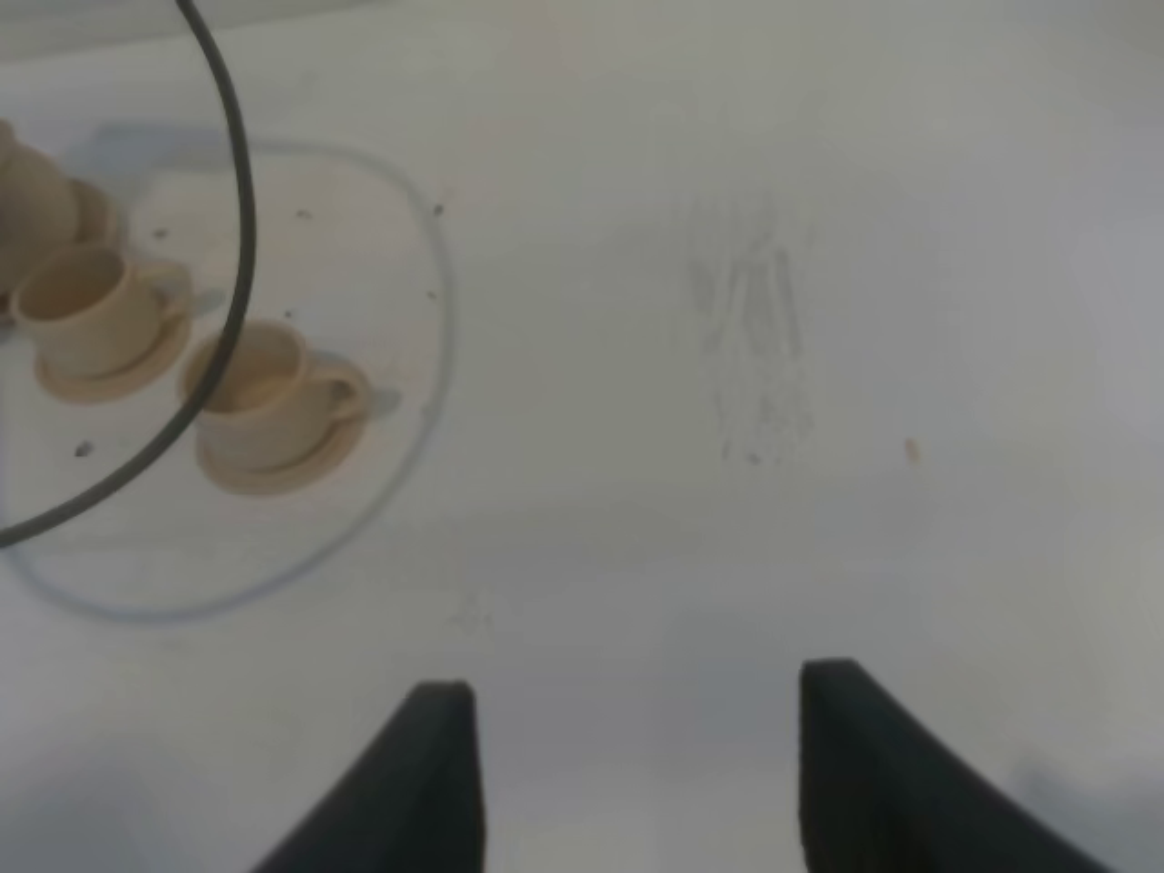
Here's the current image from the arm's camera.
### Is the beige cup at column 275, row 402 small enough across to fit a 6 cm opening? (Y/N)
Y.

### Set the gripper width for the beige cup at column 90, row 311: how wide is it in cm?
5.8 cm wide.

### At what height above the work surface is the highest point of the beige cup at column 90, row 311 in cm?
It reaches 5.3 cm.

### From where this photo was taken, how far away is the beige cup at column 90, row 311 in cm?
45.9 cm.

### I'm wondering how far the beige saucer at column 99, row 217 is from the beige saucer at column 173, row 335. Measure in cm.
roughly 11.0 cm

